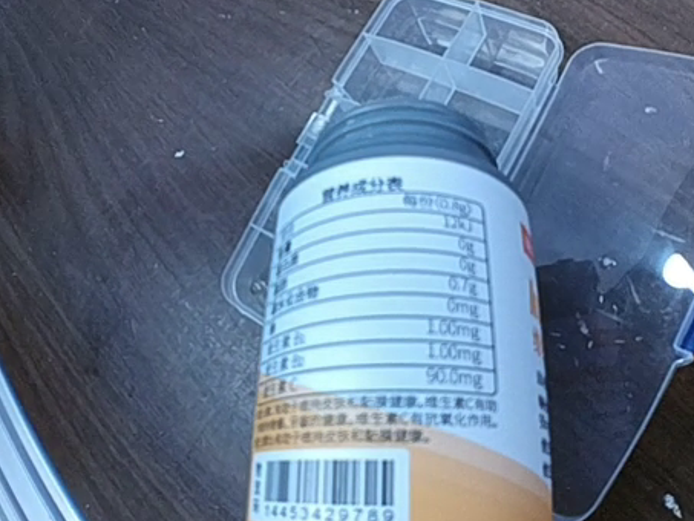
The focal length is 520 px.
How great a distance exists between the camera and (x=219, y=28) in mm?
219

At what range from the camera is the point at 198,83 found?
8.52 inches

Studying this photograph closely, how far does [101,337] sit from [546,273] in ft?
0.59

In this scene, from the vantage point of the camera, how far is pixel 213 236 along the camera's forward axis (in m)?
0.20

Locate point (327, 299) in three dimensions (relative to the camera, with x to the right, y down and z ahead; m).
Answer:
(-0.003, 0.006, 0.077)

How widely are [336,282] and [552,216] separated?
0.325 ft

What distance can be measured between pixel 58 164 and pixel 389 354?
9.67 inches

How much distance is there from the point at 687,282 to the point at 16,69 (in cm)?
39.0

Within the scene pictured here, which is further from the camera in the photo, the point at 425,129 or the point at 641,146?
the point at 641,146

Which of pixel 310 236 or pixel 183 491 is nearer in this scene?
pixel 310 236

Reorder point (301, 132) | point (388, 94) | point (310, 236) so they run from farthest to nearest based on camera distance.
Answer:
point (301, 132) > point (388, 94) > point (310, 236)

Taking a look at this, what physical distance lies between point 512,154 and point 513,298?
7.8 cm

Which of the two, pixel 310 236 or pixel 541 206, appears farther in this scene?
pixel 541 206

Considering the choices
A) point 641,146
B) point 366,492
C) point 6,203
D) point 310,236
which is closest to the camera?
point 366,492

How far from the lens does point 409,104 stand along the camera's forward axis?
0.321ft

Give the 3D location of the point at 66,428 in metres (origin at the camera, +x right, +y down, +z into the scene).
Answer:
(-0.132, 0.076, 0.210)

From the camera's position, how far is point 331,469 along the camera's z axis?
64 millimetres

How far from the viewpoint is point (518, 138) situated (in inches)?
5.68

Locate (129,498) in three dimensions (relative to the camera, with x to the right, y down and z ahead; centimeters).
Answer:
(-9.3, 9.8, 19.0)

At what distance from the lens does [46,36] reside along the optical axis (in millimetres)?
284

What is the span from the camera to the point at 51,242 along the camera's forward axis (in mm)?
236

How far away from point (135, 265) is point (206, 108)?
7.3cm

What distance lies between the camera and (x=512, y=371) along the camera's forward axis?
2.81 inches
